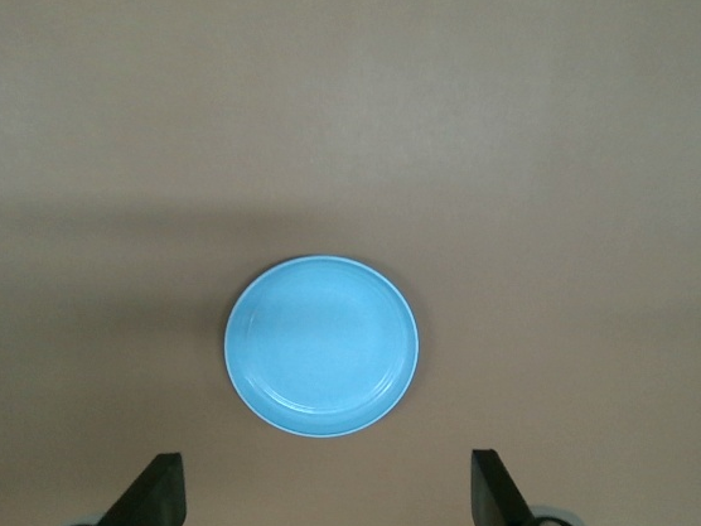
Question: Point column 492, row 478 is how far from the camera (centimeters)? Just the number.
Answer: 12.4

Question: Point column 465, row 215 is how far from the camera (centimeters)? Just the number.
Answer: 49.9

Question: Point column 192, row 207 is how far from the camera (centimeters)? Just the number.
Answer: 48.9

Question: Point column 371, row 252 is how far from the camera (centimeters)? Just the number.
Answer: 50.5

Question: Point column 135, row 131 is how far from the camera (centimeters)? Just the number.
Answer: 47.3

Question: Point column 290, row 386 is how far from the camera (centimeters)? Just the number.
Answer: 52.6

